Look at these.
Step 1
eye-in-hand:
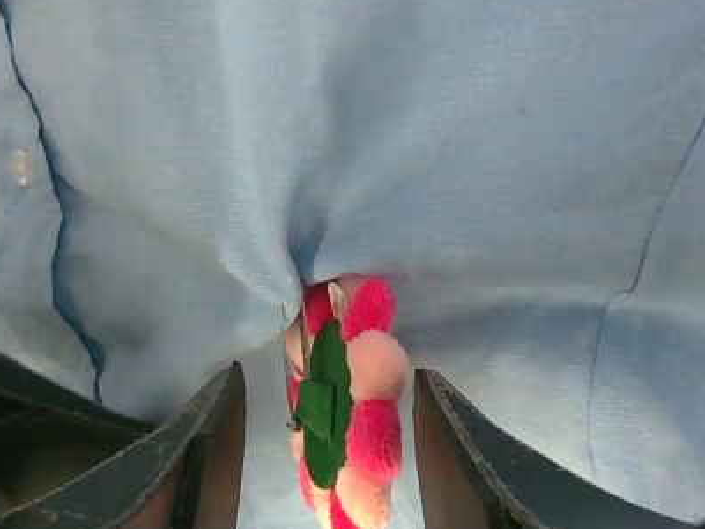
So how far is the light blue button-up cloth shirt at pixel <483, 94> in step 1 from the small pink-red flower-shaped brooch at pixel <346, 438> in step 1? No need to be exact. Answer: about 8 centimeters
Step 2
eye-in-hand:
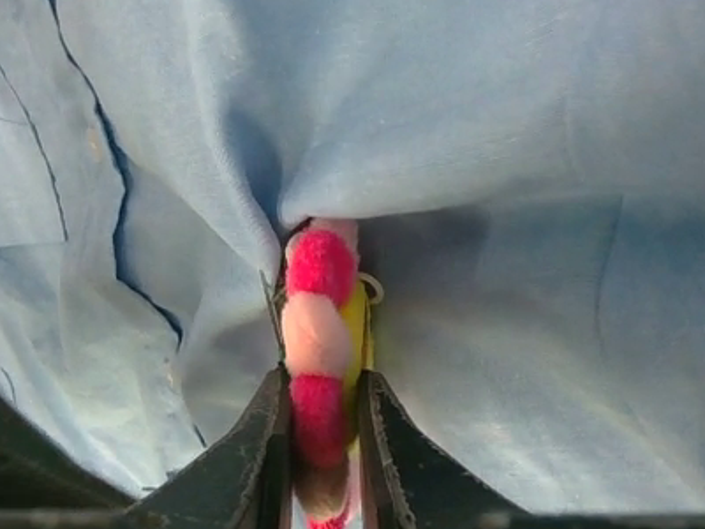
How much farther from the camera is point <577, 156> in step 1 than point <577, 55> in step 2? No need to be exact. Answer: 5 centimeters
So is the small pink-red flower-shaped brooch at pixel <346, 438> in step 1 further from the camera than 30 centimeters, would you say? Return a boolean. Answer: false
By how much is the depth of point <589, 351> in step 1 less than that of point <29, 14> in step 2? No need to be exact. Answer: 5 centimeters
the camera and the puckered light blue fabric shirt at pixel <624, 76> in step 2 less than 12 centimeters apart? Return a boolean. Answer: true
